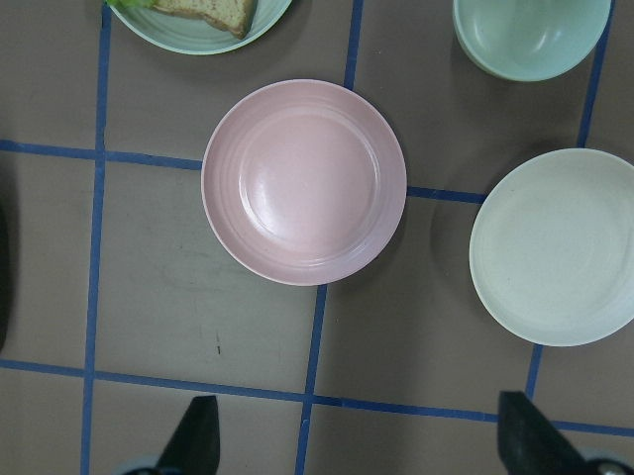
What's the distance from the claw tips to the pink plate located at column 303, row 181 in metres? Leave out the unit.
0.334

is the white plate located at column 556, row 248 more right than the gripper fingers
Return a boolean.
true

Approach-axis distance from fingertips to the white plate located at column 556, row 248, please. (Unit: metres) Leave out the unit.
0.319

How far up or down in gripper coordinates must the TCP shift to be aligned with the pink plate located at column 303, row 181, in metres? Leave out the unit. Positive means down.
-0.083

